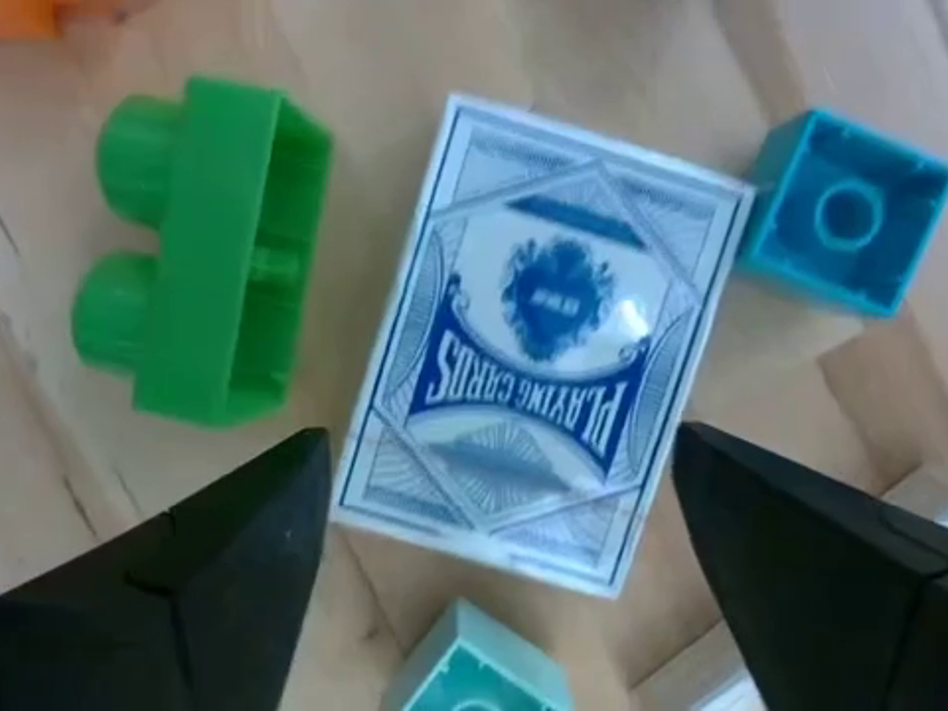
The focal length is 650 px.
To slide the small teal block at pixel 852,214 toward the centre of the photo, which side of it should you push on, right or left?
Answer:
Right.
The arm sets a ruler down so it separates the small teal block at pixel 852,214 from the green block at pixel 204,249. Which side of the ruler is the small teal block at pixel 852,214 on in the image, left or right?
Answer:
Right.
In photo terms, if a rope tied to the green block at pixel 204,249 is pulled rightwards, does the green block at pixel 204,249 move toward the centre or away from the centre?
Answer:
Toward the centre.
